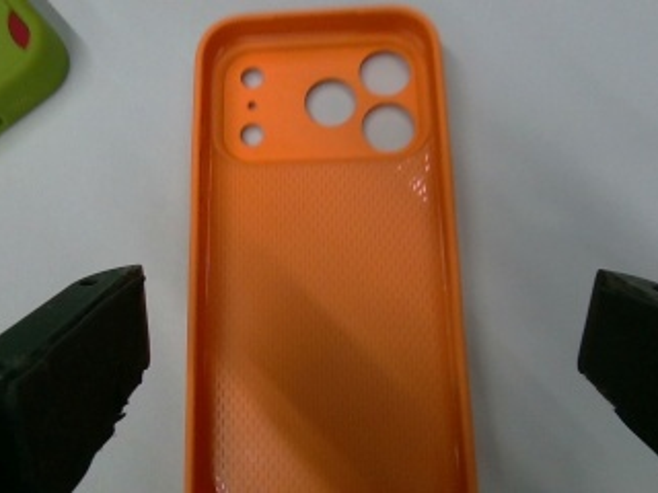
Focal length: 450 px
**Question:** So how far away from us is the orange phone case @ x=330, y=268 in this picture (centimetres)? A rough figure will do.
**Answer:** 13

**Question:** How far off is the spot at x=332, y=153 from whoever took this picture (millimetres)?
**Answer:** 140

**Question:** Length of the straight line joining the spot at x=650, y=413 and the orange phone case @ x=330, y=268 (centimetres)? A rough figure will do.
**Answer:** 8

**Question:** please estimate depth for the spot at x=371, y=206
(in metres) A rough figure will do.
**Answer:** 0.14

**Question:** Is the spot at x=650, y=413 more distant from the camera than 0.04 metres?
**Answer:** yep

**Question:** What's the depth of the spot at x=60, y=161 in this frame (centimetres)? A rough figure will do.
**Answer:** 15

